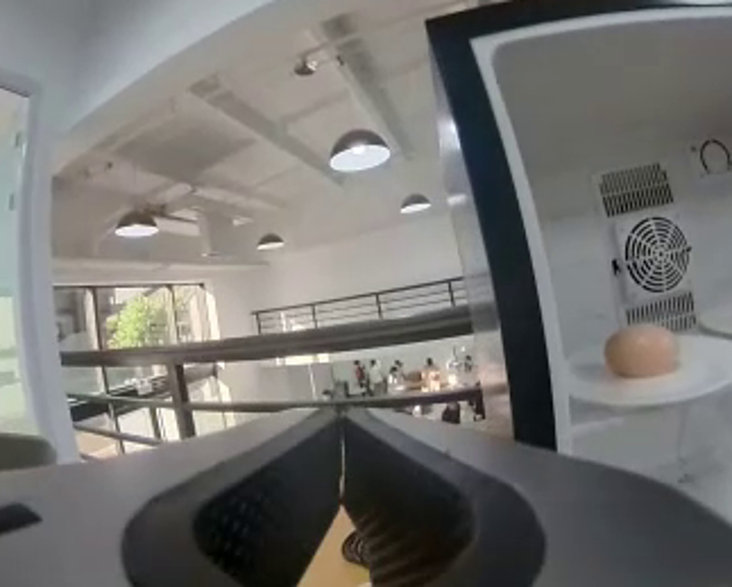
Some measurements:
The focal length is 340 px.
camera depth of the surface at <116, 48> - 1.2m
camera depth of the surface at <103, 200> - 3.6m
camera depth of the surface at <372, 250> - 5.7m
